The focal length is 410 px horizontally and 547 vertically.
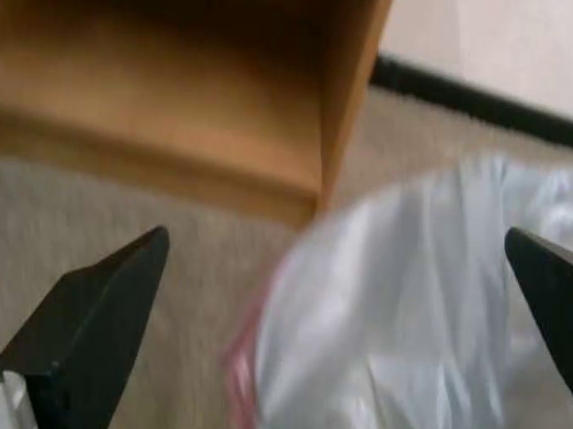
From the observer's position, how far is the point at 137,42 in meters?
0.526

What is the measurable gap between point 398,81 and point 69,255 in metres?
0.571

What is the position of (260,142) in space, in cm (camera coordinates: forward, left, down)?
(47.7, 2.9, -6.3)

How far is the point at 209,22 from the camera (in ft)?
1.947

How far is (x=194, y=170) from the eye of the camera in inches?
17.97

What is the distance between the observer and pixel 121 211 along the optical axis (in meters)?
0.461

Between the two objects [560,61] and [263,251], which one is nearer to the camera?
[263,251]

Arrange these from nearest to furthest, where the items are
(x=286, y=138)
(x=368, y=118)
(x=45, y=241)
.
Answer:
1. (x=45, y=241)
2. (x=286, y=138)
3. (x=368, y=118)

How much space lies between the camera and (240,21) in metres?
0.613

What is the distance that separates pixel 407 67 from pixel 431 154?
5.04 inches

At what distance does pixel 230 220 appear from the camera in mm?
488

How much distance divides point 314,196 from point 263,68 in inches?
6.97

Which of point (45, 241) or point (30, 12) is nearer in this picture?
point (45, 241)

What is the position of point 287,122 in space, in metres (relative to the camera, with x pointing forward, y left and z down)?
(0.507, -0.002, -0.085)

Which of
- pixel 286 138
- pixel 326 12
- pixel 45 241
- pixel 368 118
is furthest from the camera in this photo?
pixel 368 118

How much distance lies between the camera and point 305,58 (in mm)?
596

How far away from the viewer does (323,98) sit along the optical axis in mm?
531

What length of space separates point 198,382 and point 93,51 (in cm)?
32.1

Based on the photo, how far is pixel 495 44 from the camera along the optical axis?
69.6 centimetres

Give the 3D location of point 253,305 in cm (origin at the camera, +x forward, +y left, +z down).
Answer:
(43.9, 3.5, 7.3)

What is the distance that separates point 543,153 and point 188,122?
0.694m

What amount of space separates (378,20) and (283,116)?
0.579 feet
